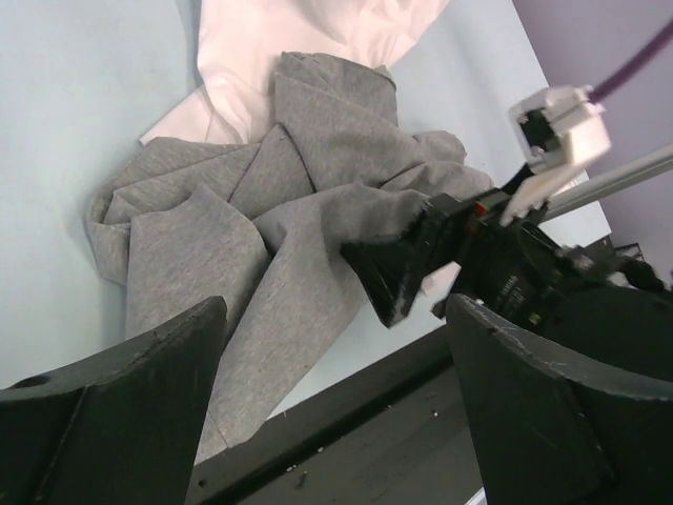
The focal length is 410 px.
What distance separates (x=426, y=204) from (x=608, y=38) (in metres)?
0.689

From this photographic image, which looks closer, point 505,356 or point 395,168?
point 505,356

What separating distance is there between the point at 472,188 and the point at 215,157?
0.246m

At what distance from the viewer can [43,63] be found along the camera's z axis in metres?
0.301

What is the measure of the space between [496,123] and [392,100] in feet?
0.771

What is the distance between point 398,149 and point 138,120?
0.735ft

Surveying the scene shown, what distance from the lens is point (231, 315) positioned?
0.870ft

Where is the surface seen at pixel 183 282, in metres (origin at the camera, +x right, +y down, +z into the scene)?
(-0.099, 0.017, 0.260)

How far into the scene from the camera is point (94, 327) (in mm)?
277

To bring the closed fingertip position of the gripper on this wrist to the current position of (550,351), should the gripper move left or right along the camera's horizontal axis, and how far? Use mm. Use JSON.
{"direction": "right", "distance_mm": 49}

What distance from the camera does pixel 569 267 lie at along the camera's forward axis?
231mm

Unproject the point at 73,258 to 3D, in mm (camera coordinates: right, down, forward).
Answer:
(-184, 2, 280)

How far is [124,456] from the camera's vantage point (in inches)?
3.16

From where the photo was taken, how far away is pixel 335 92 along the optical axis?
397mm

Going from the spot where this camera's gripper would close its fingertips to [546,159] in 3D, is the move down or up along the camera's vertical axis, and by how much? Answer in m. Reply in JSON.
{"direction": "up", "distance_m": 0.068}

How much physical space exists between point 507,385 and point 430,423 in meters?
0.333

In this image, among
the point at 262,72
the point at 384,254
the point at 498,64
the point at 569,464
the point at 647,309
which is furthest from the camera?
the point at 498,64

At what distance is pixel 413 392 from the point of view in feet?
1.311

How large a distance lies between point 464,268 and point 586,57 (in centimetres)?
67.4

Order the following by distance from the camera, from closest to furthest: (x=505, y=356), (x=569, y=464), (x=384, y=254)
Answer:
(x=569, y=464), (x=505, y=356), (x=384, y=254)

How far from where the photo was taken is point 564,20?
0.721 m

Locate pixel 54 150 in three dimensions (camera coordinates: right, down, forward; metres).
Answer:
(-0.204, -0.075, 0.291)

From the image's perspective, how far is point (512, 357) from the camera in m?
0.094

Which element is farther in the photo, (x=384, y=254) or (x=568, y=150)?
(x=384, y=254)

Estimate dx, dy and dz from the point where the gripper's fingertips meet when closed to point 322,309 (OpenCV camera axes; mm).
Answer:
(-11, 21, 149)

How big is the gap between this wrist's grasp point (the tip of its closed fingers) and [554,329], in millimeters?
98

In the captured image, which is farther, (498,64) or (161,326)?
(498,64)
